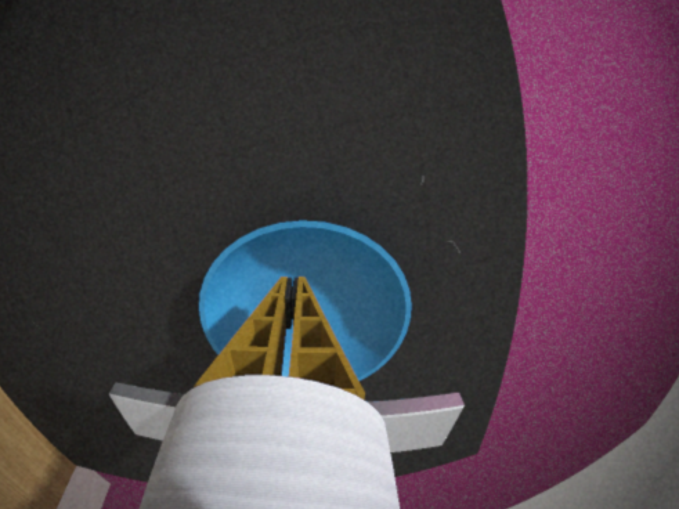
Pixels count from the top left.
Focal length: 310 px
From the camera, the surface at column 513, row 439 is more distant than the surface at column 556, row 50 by 92 centimeters.
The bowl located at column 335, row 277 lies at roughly 17 centimeters from the camera.
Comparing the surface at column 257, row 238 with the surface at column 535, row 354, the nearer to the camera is the surface at column 257, row 238.
